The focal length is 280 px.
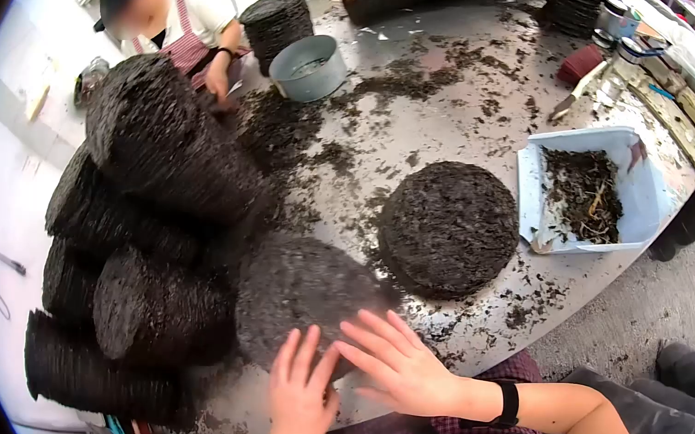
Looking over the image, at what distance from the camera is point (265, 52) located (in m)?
0.671

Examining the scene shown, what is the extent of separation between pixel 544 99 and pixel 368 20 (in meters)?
0.581

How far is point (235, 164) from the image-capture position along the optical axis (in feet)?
1.757

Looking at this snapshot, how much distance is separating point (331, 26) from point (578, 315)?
146.8cm

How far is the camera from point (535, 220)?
0.405 meters

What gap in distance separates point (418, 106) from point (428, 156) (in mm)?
136

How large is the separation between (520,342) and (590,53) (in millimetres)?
745

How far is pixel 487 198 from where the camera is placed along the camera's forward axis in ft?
1.235

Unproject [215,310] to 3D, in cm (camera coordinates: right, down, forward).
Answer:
(-25.9, 17.7, 48.3)

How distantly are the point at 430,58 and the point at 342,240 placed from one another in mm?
514

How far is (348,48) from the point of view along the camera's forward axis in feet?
2.384

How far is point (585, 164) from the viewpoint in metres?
0.402

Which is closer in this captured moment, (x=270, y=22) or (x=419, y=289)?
(x=419, y=289)

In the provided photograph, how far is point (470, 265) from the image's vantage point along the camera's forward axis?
35.7 centimetres

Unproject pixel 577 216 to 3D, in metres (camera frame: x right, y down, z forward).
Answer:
(0.402, 0.001, 0.377)

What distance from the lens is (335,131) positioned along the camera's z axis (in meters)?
0.617

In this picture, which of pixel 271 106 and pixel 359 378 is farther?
pixel 271 106

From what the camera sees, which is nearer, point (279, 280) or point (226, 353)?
point (279, 280)

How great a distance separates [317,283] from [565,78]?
2.378 ft

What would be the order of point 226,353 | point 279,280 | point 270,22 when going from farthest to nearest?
point 270,22 → point 226,353 → point 279,280

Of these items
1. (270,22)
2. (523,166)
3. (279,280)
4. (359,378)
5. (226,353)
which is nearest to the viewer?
(359,378)

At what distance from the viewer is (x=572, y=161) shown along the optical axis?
0.419 meters

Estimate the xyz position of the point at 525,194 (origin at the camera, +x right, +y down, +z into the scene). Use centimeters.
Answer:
(31.3, -4.0, 42.8)
